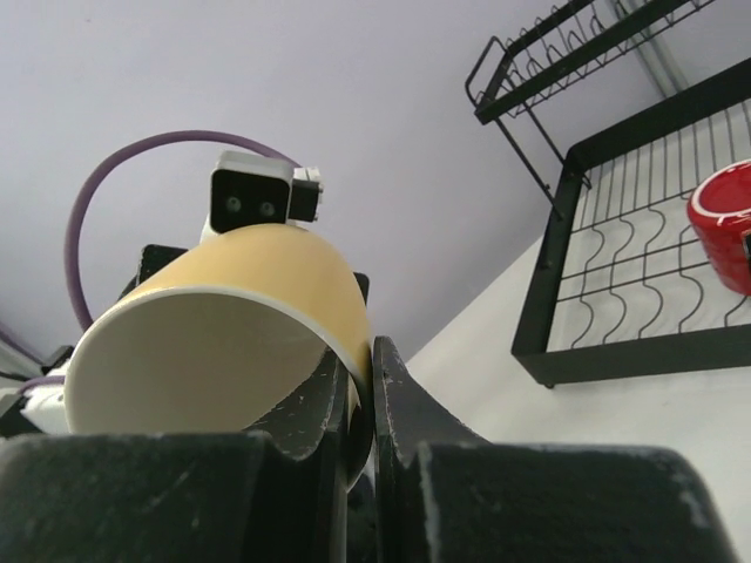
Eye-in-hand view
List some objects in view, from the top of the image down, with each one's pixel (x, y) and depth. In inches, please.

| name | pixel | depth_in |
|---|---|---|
| red bowl | [719, 209] | 14.3 |
| black dish rack | [622, 285] | 19.7 |

